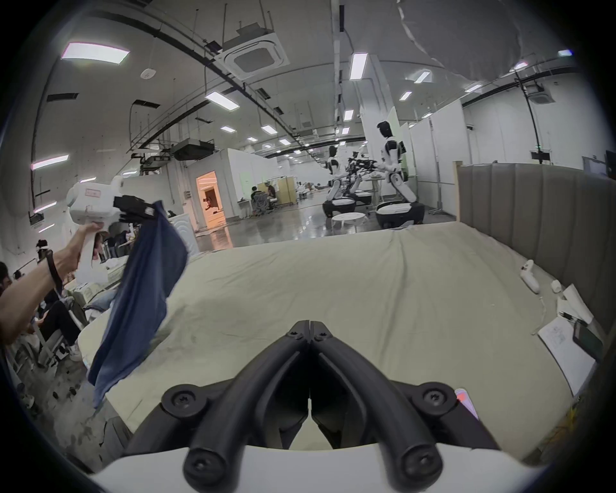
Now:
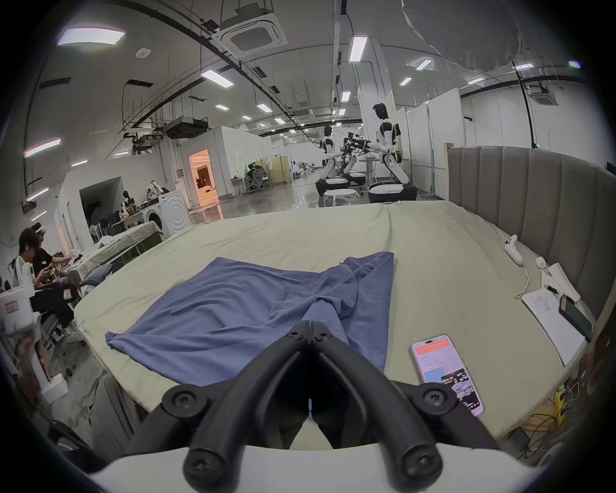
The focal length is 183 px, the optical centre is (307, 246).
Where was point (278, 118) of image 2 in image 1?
[283, 139]
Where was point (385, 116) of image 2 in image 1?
[389, 134]
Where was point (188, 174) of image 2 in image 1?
[195, 195]
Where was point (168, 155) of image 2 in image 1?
[176, 177]
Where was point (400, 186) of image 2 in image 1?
[408, 205]
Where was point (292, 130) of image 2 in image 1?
[297, 151]
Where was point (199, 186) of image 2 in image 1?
[206, 207]
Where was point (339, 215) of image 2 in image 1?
[350, 247]
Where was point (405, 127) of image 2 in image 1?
[409, 143]
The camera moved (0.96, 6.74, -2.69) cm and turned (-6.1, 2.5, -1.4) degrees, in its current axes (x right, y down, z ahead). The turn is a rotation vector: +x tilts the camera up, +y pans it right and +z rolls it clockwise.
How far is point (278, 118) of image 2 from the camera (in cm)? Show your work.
In image 1: (283, 139)
Lens distortion: too large to triangulate
Depth by eye: about 719.0 cm
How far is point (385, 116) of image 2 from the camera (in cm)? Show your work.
In image 1: (389, 134)
Lens distortion: too large to triangulate
Depth by eye: about 198.6 cm
